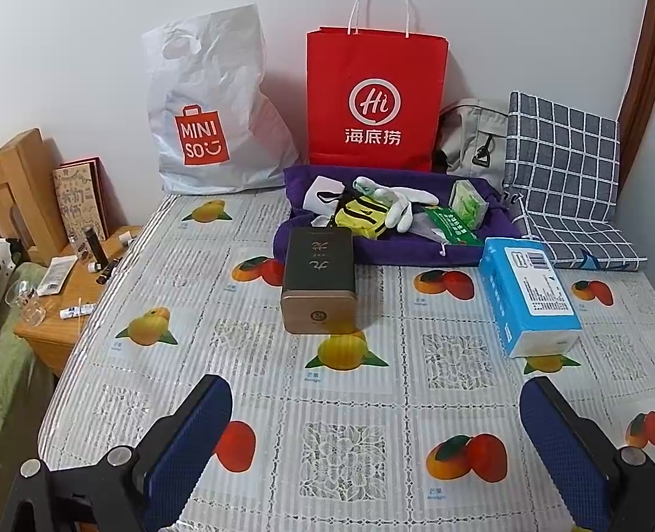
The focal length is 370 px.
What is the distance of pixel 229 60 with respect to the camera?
1.496ft

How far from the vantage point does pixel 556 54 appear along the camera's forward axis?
0.550 m

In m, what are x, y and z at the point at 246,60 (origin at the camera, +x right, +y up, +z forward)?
(-0.127, 0.300, 0.465)

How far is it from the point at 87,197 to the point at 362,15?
2.496 feet

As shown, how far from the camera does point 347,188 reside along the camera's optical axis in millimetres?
577

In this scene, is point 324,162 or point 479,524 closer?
point 479,524

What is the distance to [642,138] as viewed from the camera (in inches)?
22.37

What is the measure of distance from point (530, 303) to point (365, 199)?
298 millimetres

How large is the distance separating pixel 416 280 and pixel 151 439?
43.0 cm

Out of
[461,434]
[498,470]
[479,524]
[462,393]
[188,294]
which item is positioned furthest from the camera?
[188,294]

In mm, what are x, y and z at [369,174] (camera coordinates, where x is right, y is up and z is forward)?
(72, 161, 627)

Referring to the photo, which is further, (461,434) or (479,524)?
(461,434)

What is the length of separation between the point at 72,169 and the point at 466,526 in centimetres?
103.9

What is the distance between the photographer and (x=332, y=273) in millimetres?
396

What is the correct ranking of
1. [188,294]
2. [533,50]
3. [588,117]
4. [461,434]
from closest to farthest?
[461,434]
[188,294]
[588,117]
[533,50]

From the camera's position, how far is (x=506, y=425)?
1.042 ft

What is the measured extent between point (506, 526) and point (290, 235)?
0.402 metres

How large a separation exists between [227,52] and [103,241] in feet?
2.096

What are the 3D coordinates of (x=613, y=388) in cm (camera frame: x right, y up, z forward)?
(34.8, -15.2, 32.7)

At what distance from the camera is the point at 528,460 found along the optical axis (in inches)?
11.25

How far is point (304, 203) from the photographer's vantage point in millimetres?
546

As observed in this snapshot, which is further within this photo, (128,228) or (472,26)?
(128,228)

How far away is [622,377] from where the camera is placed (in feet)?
1.100
